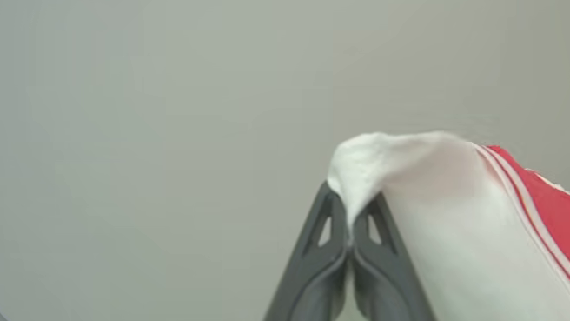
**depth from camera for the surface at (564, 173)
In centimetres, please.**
54.8

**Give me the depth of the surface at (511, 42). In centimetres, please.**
48.0

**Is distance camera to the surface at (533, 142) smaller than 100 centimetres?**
yep

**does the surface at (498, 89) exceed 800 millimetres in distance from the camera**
nope

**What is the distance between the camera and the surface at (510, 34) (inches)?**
18.8

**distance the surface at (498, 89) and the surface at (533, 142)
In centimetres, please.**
10.0

